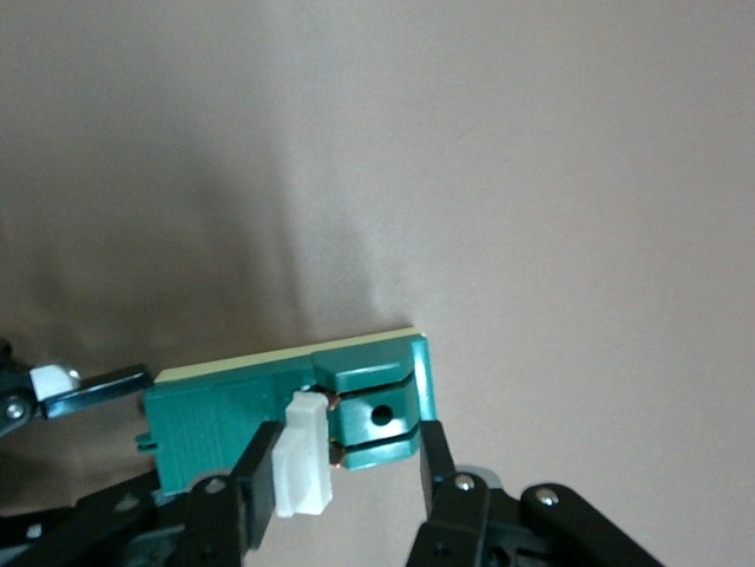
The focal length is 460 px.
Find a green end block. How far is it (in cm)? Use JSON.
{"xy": [205, 410], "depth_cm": 18.1}
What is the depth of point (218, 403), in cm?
18.2
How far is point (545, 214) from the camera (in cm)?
23.6
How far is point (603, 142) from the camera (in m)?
0.240
